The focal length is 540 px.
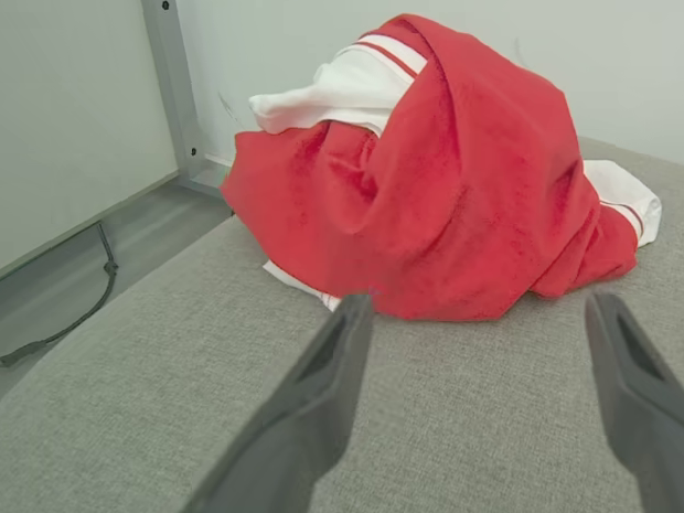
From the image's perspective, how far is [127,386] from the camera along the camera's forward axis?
26.5cm

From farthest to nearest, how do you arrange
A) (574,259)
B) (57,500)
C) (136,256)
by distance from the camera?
(136,256) → (574,259) → (57,500)

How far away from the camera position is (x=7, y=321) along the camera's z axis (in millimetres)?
800

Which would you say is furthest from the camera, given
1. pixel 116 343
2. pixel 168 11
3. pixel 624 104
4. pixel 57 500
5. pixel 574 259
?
pixel 168 11

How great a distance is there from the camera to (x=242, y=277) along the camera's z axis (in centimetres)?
31.5

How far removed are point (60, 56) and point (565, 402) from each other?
28.67 inches

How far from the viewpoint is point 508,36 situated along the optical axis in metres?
0.601

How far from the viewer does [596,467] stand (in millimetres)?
202

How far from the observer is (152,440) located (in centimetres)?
23.9

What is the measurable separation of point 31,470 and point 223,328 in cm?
9.1

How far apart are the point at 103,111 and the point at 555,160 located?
700 mm

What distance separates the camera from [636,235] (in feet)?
0.920

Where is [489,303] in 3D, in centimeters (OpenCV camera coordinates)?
(6.9, 2.3, 25.0)

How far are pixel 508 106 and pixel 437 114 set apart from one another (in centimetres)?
3.5

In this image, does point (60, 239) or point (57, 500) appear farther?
point (60, 239)

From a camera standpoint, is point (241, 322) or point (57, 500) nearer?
point (57, 500)

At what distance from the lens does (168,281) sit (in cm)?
32.1

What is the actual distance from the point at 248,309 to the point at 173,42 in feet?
2.079

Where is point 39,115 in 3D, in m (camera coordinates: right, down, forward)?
(-0.358, -0.171, 0.741)

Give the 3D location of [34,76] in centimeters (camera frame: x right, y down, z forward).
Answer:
(-35.2, -21.1, 71.7)

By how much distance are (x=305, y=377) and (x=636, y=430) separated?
5.1 cm

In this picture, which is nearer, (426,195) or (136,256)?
(426,195)

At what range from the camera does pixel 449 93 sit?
0.855ft
